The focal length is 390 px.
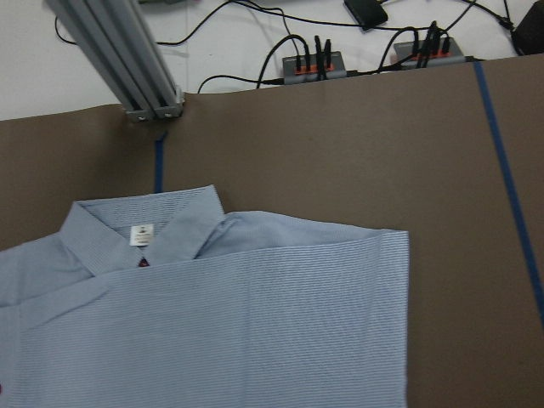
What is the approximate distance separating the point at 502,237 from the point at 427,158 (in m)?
0.116

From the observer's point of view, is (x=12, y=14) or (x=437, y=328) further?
(x=12, y=14)

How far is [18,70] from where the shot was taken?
2.193 ft

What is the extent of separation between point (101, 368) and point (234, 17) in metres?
0.567

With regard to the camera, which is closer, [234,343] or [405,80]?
[234,343]

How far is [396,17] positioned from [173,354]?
1.973 ft

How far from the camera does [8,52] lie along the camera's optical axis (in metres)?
0.683

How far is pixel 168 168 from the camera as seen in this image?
1.557ft

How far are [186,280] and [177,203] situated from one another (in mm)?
90

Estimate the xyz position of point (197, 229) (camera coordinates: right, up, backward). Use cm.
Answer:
(-8.4, -2.9, -43.6)

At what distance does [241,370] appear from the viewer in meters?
0.390

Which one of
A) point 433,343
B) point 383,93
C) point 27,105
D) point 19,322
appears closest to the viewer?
point 433,343

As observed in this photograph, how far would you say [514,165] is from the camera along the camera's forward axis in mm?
445

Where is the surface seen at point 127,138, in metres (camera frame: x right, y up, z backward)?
(-0.181, 0.081, -0.490)

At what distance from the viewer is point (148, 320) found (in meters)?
0.412

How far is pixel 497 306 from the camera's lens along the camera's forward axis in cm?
39.9

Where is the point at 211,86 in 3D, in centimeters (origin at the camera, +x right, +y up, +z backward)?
(-9.9, 18.7, -63.0)

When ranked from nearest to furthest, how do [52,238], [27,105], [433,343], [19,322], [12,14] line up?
[433,343], [19,322], [52,238], [27,105], [12,14]

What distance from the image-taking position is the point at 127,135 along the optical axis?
491 mm

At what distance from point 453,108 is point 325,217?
0.206m

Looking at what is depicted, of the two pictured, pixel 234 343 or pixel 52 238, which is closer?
pixel 234 343

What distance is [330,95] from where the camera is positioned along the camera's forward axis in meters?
0.490

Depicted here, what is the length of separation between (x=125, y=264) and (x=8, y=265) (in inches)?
5.47
